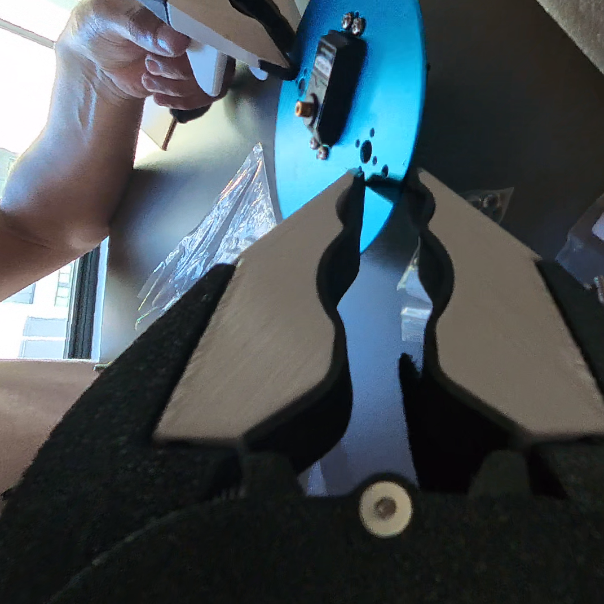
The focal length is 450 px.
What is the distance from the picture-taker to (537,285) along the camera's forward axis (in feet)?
0.27

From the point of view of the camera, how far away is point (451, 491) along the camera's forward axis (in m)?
0.15

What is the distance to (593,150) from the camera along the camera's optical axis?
0.380 feet

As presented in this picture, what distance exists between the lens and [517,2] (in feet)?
0.46

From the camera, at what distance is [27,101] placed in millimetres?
2464

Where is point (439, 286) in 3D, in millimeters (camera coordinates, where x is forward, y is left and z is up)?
(101, -32, 4)

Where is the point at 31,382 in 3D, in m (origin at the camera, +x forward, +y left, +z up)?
(0.475, 0.227, -0.060)

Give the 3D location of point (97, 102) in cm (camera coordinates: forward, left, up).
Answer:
(37.6, 15.8, 16.2)

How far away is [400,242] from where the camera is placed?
0.18 meters

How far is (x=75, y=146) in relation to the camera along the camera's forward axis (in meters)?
0.42

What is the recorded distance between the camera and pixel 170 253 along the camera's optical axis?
371mm

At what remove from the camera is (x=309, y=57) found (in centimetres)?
18.7
